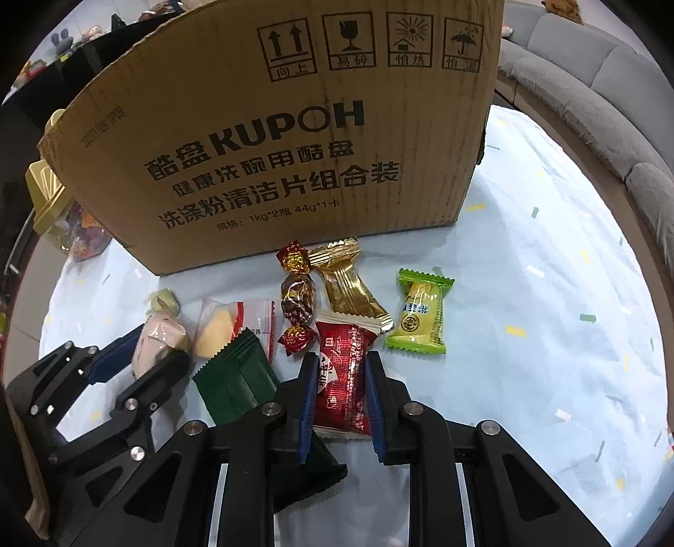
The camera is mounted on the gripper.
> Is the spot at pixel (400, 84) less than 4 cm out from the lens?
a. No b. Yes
a
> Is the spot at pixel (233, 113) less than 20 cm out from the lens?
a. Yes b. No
a
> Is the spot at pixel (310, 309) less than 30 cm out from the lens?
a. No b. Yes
b
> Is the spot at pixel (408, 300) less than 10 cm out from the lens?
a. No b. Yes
a
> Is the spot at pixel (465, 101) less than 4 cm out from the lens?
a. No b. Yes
a
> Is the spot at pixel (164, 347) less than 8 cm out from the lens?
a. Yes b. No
b
